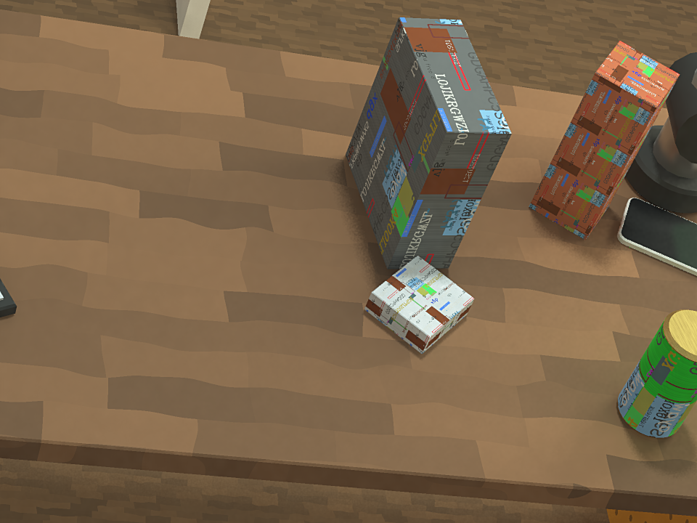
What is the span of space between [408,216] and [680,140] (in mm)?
349

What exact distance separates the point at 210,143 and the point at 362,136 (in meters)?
0.157

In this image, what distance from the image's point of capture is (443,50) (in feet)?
5.957

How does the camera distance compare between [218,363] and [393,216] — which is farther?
[393,216]

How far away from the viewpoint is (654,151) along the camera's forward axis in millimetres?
2054

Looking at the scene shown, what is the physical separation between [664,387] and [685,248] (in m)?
0.287

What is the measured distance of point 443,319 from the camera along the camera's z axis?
1801mm

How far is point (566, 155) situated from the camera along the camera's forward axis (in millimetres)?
1929

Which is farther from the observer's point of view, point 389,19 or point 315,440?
point 389,19

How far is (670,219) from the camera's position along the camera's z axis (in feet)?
6.658

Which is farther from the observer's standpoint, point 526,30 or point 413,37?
point 526,30

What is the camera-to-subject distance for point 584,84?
11.271ft

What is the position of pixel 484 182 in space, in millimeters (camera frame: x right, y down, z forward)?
(131, -76, 1803)

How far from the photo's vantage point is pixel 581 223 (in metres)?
1.969

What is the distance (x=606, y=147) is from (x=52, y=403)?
2.073 feet

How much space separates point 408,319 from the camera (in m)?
1.789

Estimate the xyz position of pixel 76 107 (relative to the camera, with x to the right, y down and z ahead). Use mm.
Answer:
(-276, -156, 1898)

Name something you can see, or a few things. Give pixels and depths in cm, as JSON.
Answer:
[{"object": "box", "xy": [419, 303], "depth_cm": 180.7}]
